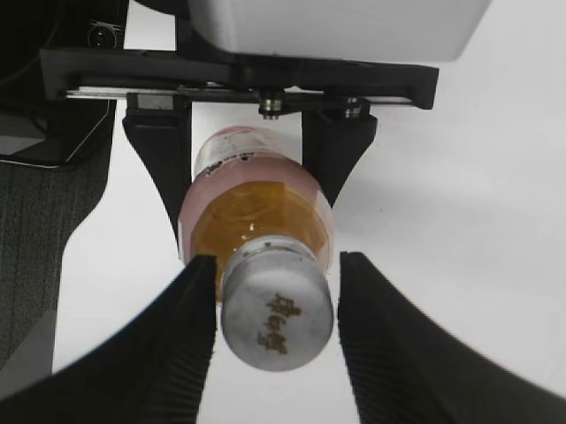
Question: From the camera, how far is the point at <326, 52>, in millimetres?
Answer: 99 millimetres.

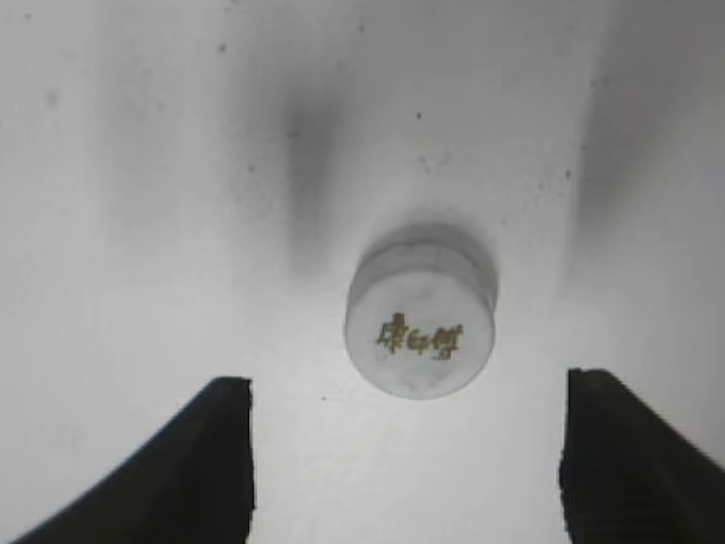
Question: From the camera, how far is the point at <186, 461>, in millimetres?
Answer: 92 millimetres.

